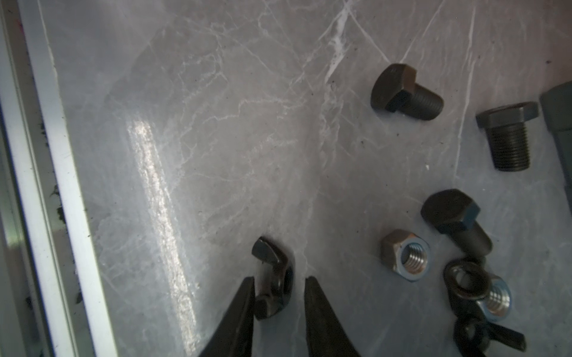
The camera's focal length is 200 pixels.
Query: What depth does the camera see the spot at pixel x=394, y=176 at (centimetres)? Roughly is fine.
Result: I'd estimate 13 centimetres.
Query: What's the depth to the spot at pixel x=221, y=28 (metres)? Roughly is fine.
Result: 0.12 metres from the camera.
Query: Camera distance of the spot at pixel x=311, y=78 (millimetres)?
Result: Estimated at 127 millimetres.
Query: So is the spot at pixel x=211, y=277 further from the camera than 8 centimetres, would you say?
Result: Yes
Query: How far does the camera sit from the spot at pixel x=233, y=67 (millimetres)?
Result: Looks like 119 millimetres.
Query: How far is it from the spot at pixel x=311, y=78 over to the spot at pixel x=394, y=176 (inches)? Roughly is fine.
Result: Approximately 3 inches.
